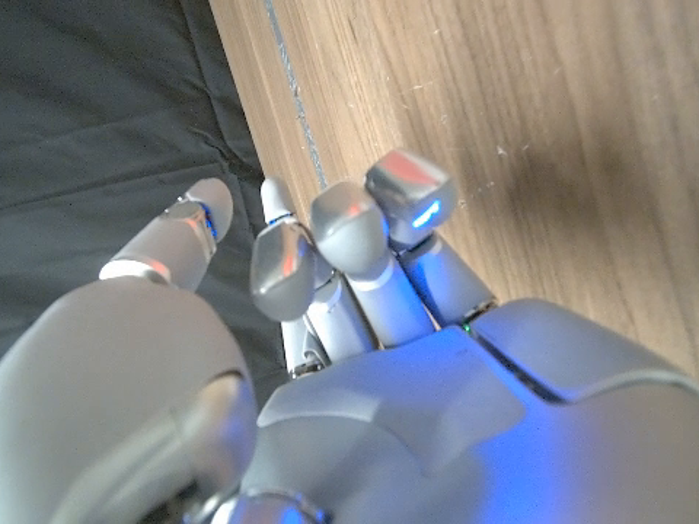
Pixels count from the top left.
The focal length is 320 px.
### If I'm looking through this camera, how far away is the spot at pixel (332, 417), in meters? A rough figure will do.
About 0.07 meters.

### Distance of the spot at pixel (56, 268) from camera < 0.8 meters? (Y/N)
Y.

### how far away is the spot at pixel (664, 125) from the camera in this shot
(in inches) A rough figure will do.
About 5 inches.

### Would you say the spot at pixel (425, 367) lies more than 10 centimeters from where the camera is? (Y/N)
N.

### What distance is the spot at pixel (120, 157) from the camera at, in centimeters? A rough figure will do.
About 52 centimeters.

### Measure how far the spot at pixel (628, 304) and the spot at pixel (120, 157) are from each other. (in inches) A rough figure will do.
About 26 inches.

